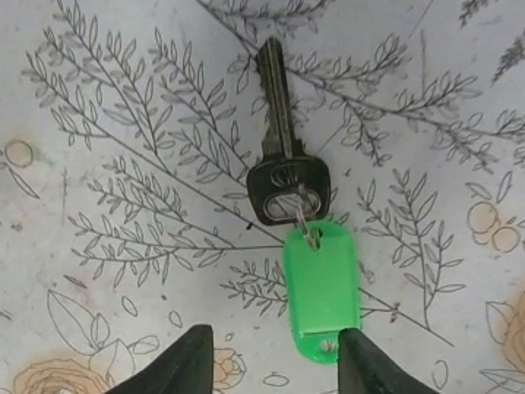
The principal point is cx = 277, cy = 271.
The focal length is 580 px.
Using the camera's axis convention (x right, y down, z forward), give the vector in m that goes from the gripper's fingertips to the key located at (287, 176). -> (0.004, -0.045, 0.013)
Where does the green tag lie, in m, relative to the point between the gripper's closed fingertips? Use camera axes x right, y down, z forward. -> (0.013, -0.017, 0.021)
